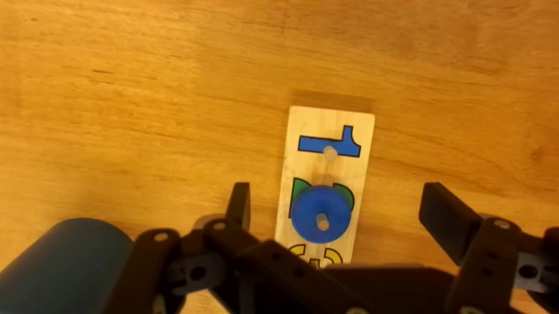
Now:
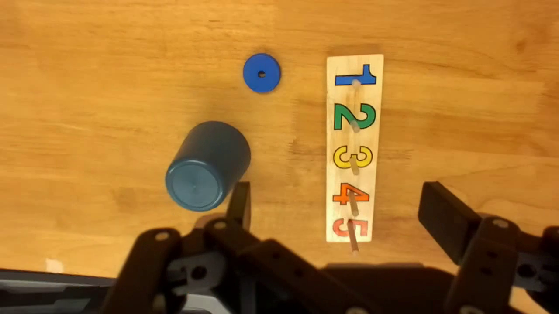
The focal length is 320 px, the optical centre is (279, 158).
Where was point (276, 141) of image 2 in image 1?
hidden
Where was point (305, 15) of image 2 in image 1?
[240, 80]
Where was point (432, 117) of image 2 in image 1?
[415, 240]
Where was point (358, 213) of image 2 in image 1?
out of view
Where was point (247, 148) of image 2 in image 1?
hidden
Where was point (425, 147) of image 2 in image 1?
hidden
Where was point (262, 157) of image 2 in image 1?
hidden
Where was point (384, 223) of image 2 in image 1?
out of view
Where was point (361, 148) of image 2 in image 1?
hidden
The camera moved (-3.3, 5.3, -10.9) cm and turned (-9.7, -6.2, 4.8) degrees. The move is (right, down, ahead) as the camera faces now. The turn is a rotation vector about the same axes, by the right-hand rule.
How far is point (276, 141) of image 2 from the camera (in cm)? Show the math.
In image 1: hidden, so can't triangulate
Depth by eye ≈ 35.3 cm
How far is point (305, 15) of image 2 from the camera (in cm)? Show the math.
In image 1: (240, 80)
Lens distortion: small
Corrected for the turn = (240, 80) rotated by (9.7, 6.2, -4.8) degrees = (265, 23)
Disparity in x = 265 − 305 = -40 px
Pixels from centre = 265 − 279 = -14 px
Depth = (focal length × move right − pixels from centre × move ahead) ÷ disparity = (320 × (-3.3) − (-14) × (-10.9)) ÷ (-40) = (-1056 − 152.6) ÷ (-40) = -1208.6 ÷ (-40) = 30.2 cm
